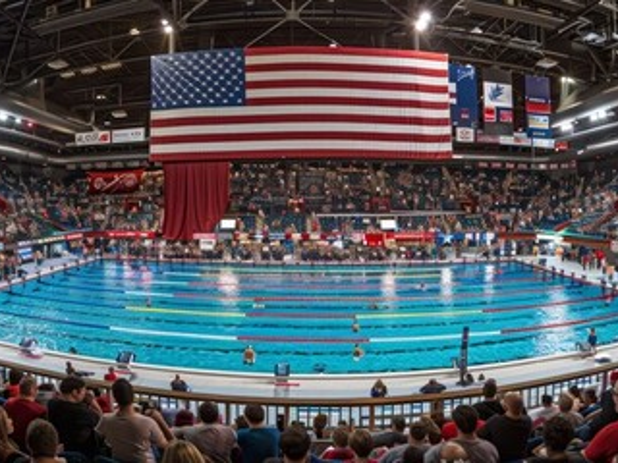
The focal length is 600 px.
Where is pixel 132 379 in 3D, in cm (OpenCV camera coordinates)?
(-397, 331, 1345)

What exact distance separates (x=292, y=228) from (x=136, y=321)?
22.8m

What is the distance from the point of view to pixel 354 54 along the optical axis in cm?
1887

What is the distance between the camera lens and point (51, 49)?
104 feet

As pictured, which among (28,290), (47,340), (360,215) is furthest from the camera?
(360,215)

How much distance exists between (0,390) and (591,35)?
27.7m

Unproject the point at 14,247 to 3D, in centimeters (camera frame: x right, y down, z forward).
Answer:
(-1843, 103, 3730)

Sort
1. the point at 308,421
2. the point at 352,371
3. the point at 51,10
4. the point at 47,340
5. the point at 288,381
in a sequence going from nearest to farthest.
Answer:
the point at 308,421 → the point at 288,381 → the point at 352,371 → the point at 47,340 → the point at 51,10

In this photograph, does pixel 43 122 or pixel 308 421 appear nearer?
pixel 308 421

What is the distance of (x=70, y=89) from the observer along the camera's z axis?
40786mm

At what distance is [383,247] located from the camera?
4285cm

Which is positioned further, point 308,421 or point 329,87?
point 329,87

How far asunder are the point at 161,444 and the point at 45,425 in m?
1.46

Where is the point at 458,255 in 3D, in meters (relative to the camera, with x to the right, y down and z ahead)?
(10.27, 1.67, 41.91)

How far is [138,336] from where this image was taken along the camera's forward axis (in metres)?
19.9

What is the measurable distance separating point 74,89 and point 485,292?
98.2ft

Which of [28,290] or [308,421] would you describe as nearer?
[308,421]

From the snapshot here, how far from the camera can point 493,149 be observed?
158ft

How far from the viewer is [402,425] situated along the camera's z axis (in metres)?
6.88

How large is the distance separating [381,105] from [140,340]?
1079cm

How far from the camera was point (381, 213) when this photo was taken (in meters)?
45.9

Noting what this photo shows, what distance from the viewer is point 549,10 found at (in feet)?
83.0

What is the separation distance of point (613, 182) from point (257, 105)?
36.1 m
